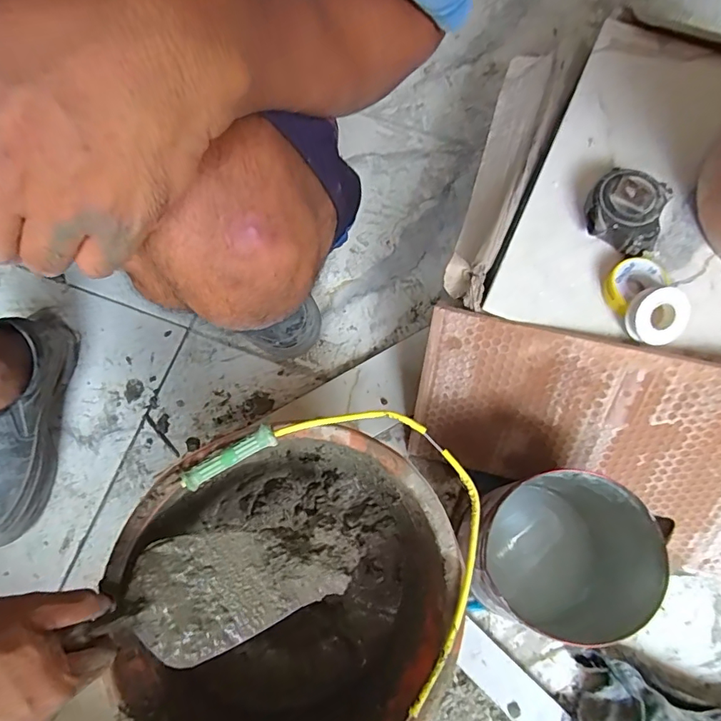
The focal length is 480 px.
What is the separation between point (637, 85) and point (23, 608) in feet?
2.516

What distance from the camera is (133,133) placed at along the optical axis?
0.173 meters

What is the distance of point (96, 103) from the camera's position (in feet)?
0.543

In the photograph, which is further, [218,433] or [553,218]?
[218,433]

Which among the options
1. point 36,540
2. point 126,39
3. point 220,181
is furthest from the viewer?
point 36,540

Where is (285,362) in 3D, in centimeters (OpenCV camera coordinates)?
(-9.8, 0.6, 62.0)

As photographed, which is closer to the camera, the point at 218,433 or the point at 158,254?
the point at 158,254

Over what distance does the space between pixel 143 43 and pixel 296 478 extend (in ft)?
1.211

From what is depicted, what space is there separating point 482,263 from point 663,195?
178mm

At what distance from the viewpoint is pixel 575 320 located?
1.551 feet

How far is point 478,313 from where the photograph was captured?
48.1 centimetres

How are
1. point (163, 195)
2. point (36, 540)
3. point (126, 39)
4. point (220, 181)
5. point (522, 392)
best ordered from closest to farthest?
point (126, 39), point (163, 195), point (220, 181), point (522, 392), point (36, 540)

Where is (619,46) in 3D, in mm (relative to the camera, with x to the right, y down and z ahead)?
(298, -357, 602)

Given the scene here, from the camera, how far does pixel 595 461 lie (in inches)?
19.95

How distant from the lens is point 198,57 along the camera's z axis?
0.575 ft

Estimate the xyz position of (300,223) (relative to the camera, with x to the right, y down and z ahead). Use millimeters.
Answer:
(-30, -66, 245)

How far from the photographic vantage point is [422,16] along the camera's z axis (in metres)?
0.302

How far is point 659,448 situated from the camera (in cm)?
47.6

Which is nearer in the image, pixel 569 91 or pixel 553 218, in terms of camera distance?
pixel 553 218

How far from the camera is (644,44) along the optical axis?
607 mm

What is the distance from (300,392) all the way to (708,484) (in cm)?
45.0

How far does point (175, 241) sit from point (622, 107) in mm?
560

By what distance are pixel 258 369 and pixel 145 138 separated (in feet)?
1.482
